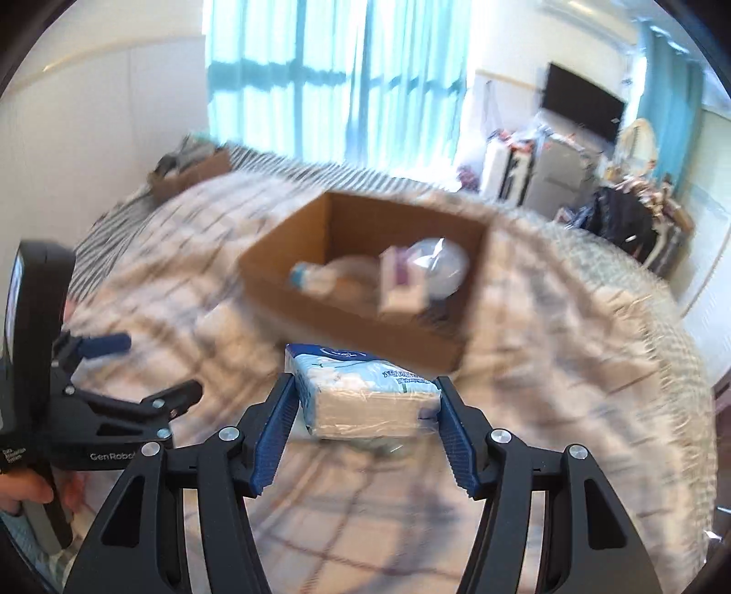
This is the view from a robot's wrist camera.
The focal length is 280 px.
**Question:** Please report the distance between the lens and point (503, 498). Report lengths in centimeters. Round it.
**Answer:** 5 centimeters

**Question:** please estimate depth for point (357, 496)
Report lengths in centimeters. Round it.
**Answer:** 18 centimeters

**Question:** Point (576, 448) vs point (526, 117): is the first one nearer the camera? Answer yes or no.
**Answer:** yes

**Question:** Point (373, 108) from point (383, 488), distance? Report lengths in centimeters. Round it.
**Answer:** 256 centimeters

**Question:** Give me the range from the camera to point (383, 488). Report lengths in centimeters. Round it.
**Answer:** 18 centimeters

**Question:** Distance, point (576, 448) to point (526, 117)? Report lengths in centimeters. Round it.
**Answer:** 241 centimeters

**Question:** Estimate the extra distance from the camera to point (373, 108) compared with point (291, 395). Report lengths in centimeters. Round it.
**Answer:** 187 centimeters

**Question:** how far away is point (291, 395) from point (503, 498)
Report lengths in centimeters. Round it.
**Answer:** 9 centimeters

